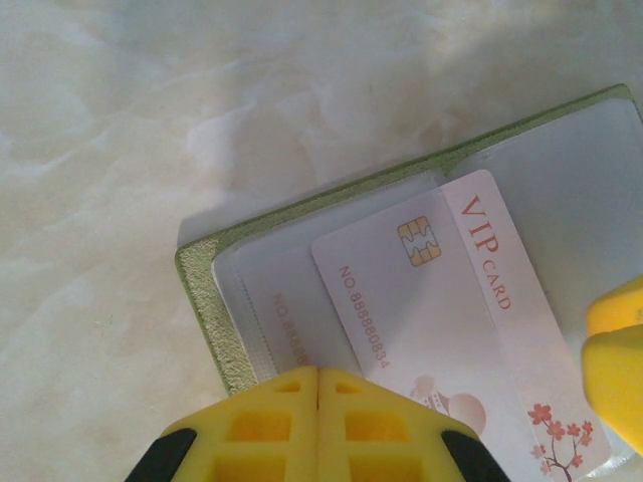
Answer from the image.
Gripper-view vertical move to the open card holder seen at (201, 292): up
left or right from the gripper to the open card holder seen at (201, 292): left
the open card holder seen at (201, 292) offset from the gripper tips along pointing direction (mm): 14
